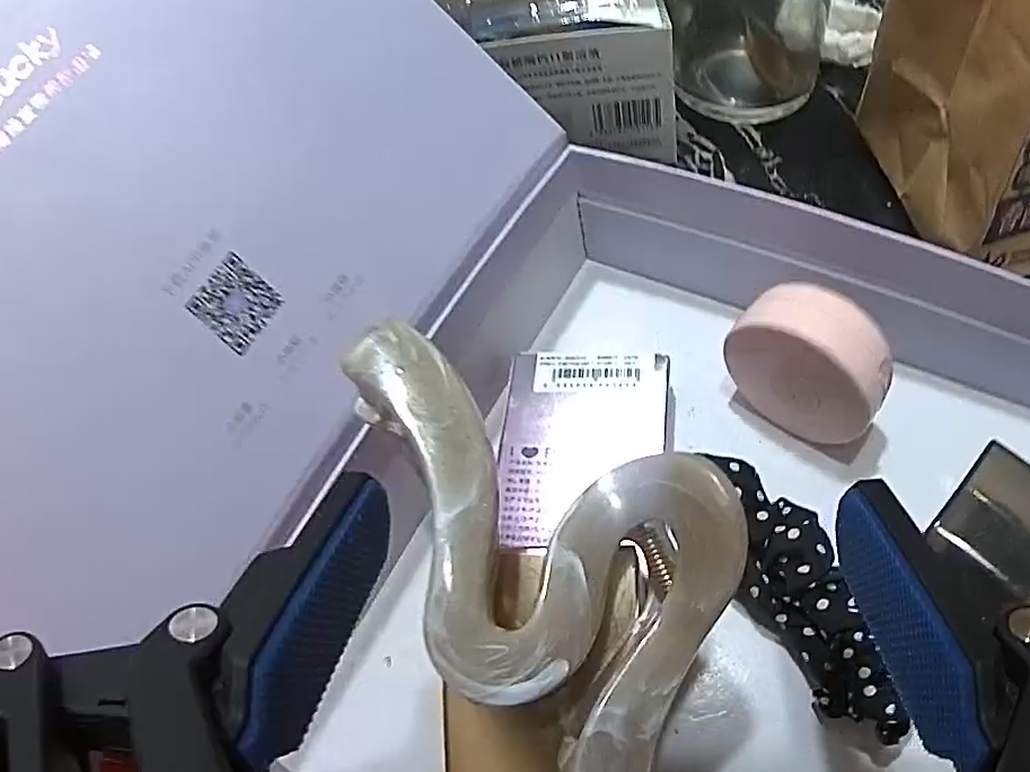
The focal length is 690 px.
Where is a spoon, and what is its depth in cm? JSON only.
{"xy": [751, 9], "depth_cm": 26.6}
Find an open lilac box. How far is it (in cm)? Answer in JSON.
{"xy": [833, 231], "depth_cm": 19.8}
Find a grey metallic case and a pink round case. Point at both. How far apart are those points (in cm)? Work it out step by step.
Grey metallic case: at (1017, 528), depth ≈ 15.4 cm
Pink round case: at (808, 364), depth ≈ 18.4 cm
Offset across the image ≈ 6.9 cm
Depth offset = 18.4 - 15.4 = 3.0 cm
Straight-line distance = √(offset across the image² + depth offset²) = √(6.9² + 3.0²) = 7.5 cm
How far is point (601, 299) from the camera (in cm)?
25.1
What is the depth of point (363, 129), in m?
0.18
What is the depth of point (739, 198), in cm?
20.6
